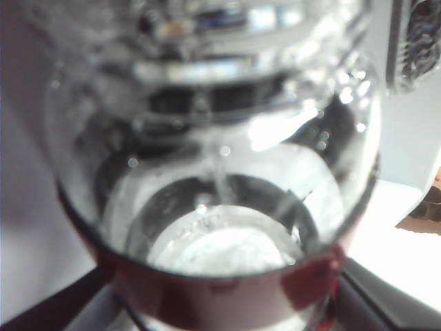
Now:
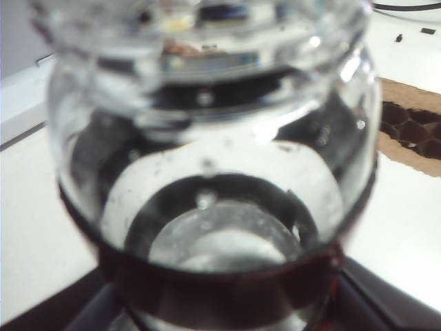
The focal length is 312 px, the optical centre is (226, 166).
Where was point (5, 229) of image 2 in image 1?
out of view
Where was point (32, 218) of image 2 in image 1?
out of view
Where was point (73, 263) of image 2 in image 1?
out of view
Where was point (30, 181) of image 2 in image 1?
out of view
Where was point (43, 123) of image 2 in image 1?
hidden
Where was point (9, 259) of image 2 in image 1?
out of view
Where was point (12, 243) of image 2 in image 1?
out of view
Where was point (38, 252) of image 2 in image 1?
out of view
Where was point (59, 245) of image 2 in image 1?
out of view
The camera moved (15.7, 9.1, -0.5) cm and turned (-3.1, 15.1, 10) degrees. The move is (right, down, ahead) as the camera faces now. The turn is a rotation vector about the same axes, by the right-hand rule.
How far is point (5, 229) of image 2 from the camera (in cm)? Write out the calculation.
Same point in image 1: out of view, so can't triangulate
Depth ~ 18.5 cm
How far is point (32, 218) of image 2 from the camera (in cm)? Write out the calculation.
Same point in image 1: out of view, so can't triangulate
Depth ~ 18.7 cm
